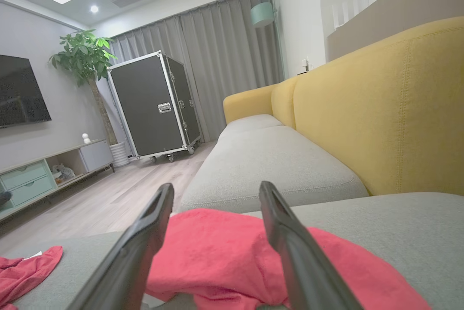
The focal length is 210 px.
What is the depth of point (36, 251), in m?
0.50
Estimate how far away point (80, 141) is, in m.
2.94
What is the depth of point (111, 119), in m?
3.49
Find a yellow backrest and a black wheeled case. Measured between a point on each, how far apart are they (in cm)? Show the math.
Yellow backrest: at (392, 102), depth ≈ 46.9 cm
Black wheeled case: at (149, 85), depth ≈ 252.3 cm
Gap in the image plane ≈ 146.4 cm
Depth gap = 252.3 - 46.9 = 205.4 cm
Distance = √(gap in the image plane² + depth gap²) = √(146.4² + 205.4²) = 252.2 cm
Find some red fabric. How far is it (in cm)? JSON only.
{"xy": [216, 261], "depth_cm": 22.6}
